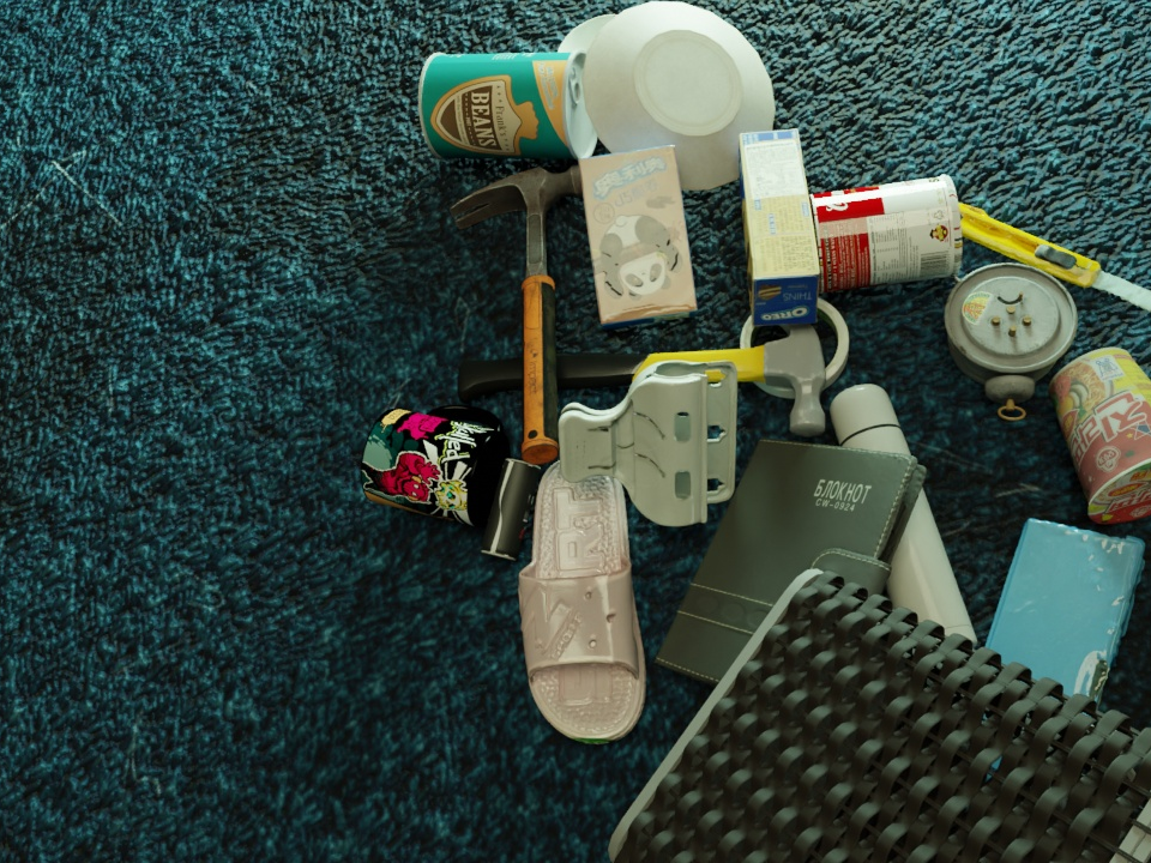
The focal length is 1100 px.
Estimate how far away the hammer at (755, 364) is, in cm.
94.8
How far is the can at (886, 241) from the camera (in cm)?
94.3
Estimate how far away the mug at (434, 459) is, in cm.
93.6
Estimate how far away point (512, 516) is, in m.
0.904
